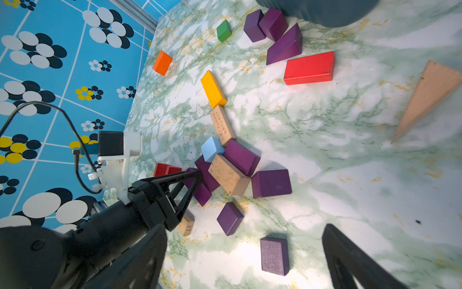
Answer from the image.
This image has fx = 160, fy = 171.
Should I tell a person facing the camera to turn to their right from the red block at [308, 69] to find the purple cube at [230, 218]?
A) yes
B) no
A

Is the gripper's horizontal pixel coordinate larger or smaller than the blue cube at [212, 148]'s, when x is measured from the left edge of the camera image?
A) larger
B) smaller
A

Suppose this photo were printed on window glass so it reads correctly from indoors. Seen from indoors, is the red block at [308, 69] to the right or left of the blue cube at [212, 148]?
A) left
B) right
B

